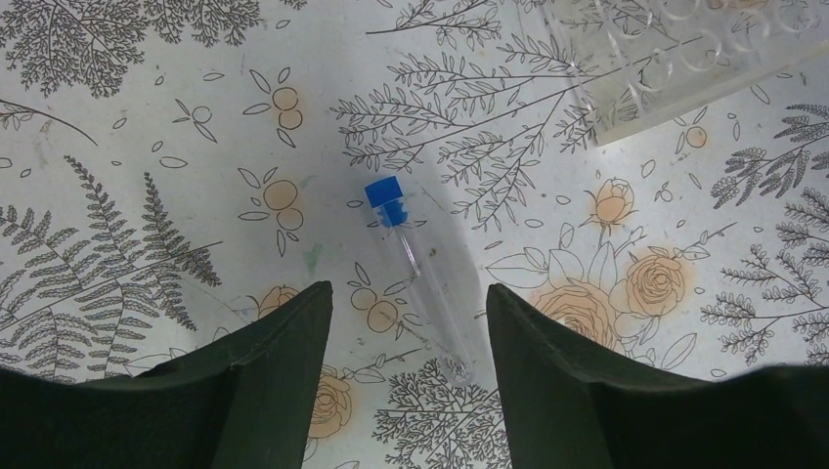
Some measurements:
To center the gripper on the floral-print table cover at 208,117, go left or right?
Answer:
Left.
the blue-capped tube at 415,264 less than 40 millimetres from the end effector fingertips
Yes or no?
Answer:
Yes.
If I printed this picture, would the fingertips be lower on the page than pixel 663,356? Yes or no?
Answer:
No.
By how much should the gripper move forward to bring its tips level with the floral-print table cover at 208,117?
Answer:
0.054 metres.
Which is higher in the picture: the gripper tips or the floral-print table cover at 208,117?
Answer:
The floral-print table cover at 208,117.
